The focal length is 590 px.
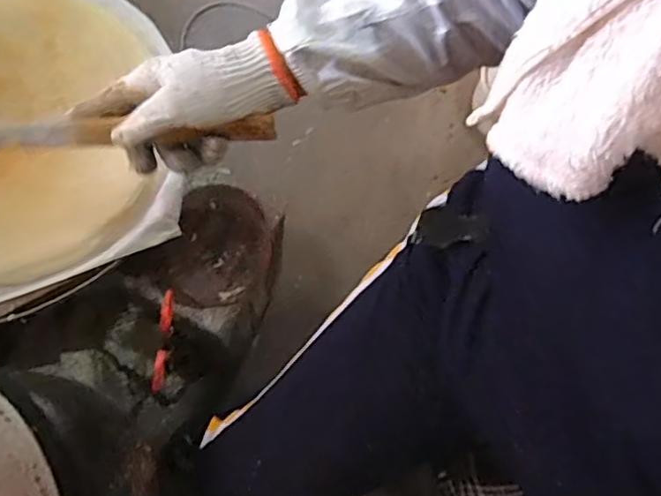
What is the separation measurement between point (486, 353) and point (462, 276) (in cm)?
6.2

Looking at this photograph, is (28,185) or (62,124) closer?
(62,124)

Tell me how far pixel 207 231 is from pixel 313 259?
478 millimetres

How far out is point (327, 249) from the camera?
1232 millimetres

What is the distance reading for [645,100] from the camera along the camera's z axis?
21.2 centimetres

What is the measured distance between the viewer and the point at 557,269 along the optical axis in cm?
36.3

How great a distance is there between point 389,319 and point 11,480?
34.3 centimetres

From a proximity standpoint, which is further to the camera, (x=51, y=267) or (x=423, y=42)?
(x=51, y=267)

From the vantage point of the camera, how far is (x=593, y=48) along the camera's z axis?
236 millimetres

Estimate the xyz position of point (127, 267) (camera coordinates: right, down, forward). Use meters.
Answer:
(-0.263, 0.025, 0.741)

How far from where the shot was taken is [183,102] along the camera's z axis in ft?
1.371

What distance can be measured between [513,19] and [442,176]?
863mm

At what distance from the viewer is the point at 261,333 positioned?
3.896ft

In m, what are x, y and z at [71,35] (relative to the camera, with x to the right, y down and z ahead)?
(-0.341, -0.279, 0.736)

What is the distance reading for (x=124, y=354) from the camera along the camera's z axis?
1.060 metres

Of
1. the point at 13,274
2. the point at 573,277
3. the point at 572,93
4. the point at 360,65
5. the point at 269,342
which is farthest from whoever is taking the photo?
the point at 269,342

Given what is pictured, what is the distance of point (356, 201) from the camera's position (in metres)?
1.254

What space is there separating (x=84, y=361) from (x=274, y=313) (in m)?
0.416

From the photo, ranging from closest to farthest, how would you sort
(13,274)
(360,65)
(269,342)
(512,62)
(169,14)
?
(512,62) < (360,65) < (13,274) < (269,342) < (169,14)

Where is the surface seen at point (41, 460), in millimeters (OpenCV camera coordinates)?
(-233, 171, 459)

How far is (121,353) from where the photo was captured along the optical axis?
1062 mm

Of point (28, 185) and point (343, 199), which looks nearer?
point (28, 185)

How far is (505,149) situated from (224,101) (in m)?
0.219
